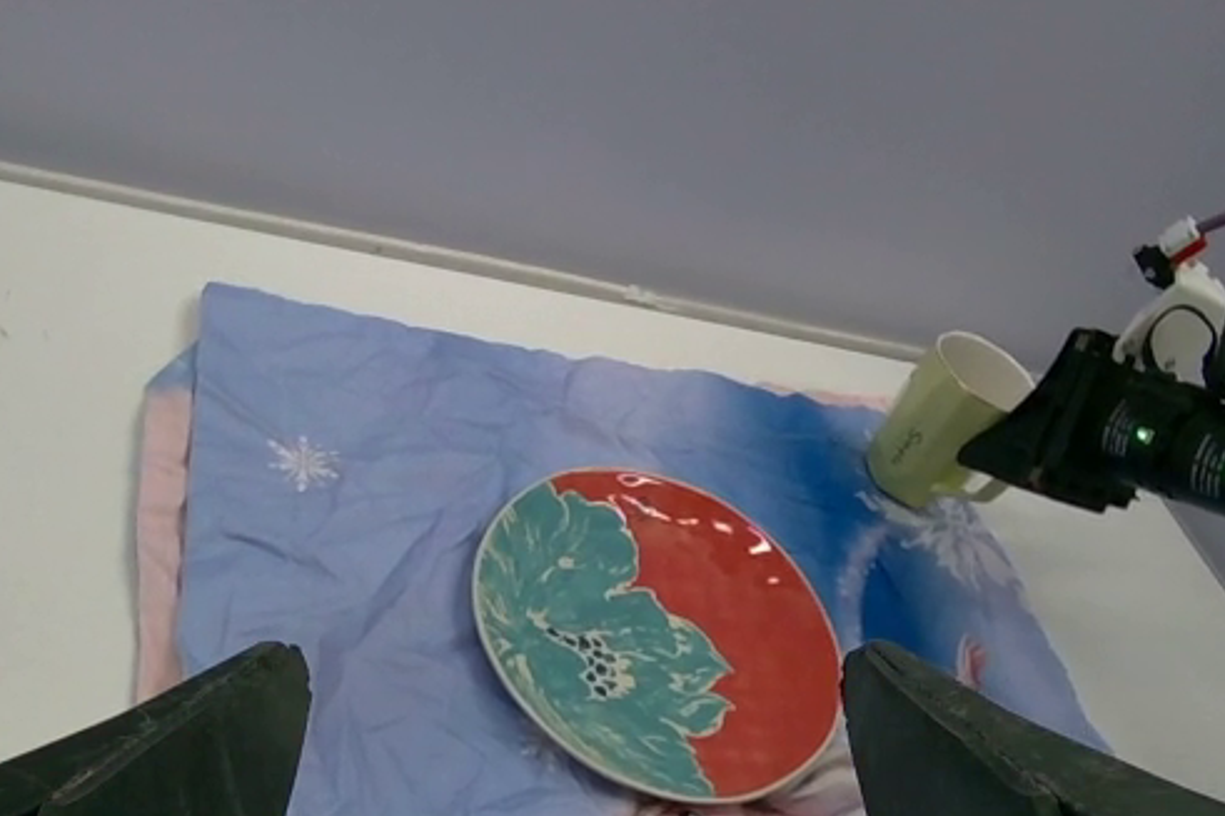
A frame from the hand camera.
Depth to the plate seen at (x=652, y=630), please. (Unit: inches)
21.2 inches.
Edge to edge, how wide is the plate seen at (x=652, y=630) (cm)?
21.2 centimetres.
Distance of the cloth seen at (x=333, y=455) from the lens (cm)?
53.5 centimetres.
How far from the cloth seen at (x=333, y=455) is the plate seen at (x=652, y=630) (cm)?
20.0 centimetres.
